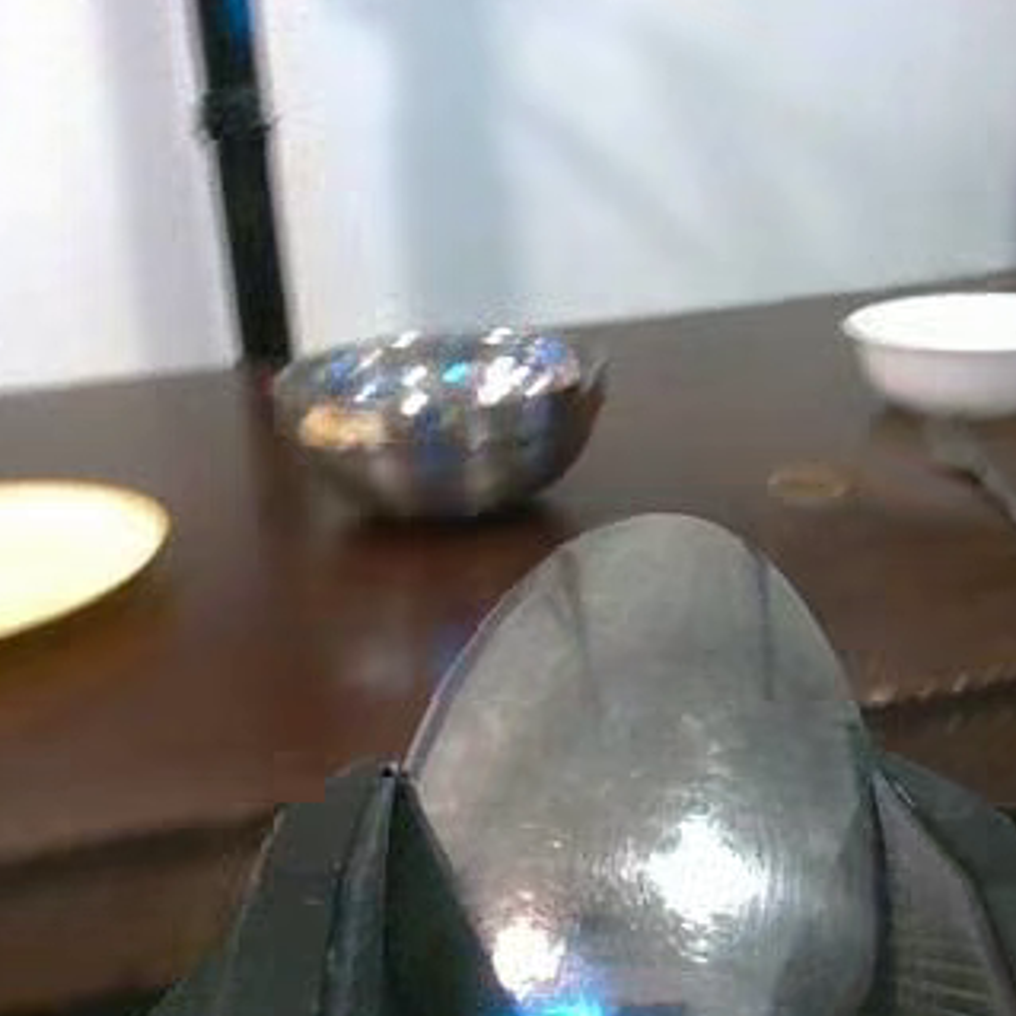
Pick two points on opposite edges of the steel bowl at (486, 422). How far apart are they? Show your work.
Actual size ≈ 14.7 cm
Endpoints: (286, 430), (594, 418)
Size in pixels = √((594 - 286)² + (430 - 418)²) = 308 px
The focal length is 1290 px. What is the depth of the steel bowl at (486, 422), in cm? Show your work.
Distance = focal length · actual size / size in pixels = 1290 · 14.7 / 308 = 61.6 cm
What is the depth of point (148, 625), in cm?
54.0
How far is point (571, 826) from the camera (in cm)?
9.4
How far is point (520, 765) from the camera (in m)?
0.10
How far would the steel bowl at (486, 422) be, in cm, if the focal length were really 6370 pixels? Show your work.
Distance = focal length · actual size / size in pixels = 6370 · 14.7 / 308 = 304.0 cm
